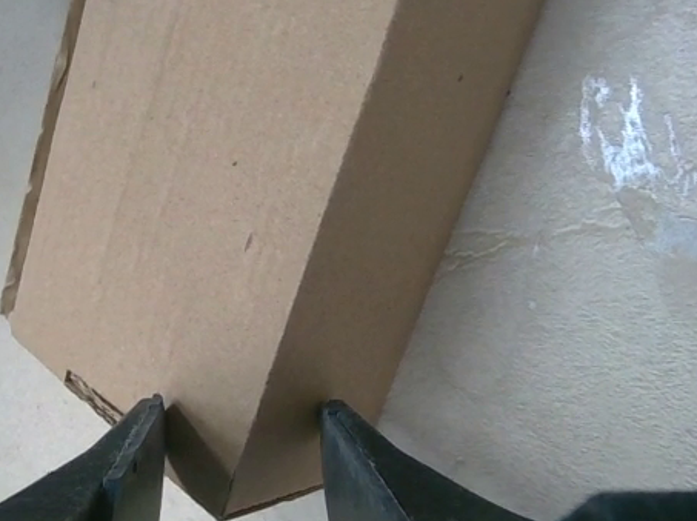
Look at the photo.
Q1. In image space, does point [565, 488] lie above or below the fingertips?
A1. Below.

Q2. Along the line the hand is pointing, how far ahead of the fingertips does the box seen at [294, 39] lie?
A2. About 0.040 m.

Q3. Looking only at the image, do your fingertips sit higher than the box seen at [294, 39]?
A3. No.

